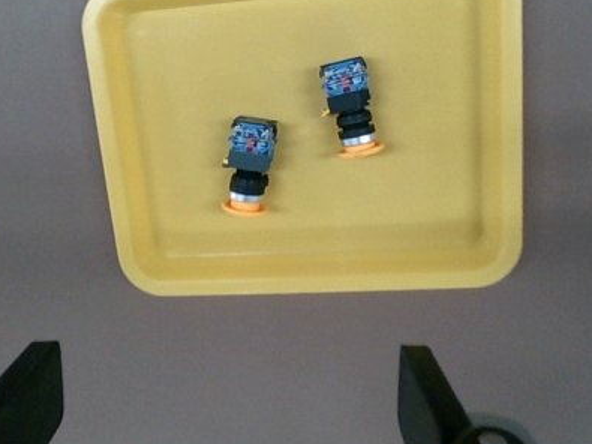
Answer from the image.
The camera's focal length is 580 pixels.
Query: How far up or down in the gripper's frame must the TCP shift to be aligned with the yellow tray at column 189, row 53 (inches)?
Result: The up/down offset of the yellow tray at column 189, row 53 from the tool axis, in the end effector's frame, is 4.0 in up.
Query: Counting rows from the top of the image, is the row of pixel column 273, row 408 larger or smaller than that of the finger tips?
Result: The row number is larger for pixel column 273, row 408.
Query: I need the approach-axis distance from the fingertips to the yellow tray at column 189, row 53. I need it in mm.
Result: In the gripper's forward direction, the gap from the tips to the yellow tray at column 189, row 53 measures 332 mm.
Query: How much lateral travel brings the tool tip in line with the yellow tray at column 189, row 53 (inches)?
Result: Measured left/right from the fingertips, the yellow tray at column 189, row 53 sits 2.2 in left.
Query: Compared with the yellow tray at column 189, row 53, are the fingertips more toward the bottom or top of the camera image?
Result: The fingertips are nearer the bottom of the camera image than the yellow tray at column 189, row 53.
